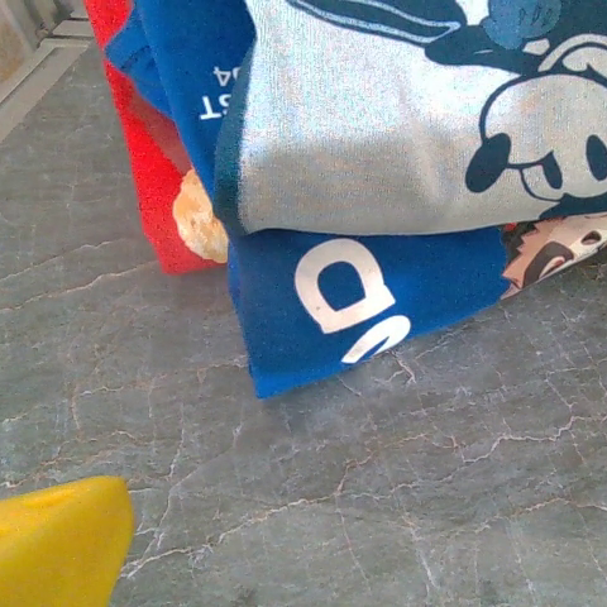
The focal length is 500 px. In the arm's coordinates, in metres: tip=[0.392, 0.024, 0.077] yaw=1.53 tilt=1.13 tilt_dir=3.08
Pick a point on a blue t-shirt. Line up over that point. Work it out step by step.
Blue t-shirt: at (350, 318)
Spot straight below the gripper: (368, 563)
Gap right in the picture ≈ -0.006 m
Gap up in the picture ≈ 0.065 m
Picture right, in the arm's axes = (cos(yaw), sin(yaw)) = (cos(1.53), sin(1.53)) = (0.041, 0.999)
Picture up, in the arm's axes = (-sin(yaw), cos(yaw)) = (-0.999, 0.041)
Move = gap right × picture right + gap up × picture up = -0.006 × (0.041, 0.999) + 0.065 × (-0.999, 0.041) = (-0.065, -0.003) m
Goal = tip + move = (0.392, 0.024) + (-0.065, -0.003) = (0.327, 0.021) m
Distance to move = √((-0.065)² + (-0.003)²) = 0.065 m
Lined up before the move (within 0.02 m)? 0.065 ≥ 0.02, so no
